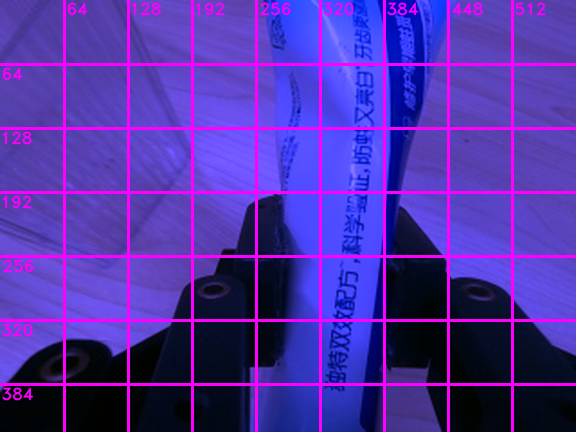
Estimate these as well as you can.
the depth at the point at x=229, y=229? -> 19.9 centimetres
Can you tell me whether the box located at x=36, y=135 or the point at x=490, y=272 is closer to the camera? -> the box located at x=36, y=135
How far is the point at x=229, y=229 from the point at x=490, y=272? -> 12.7 centimetres
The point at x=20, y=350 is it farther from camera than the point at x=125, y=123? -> yes
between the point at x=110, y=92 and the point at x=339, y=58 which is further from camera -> the point at x=110, y=92
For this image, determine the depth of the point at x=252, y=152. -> 21.4 centimetres
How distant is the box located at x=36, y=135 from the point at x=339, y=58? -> 10.1 centimetres
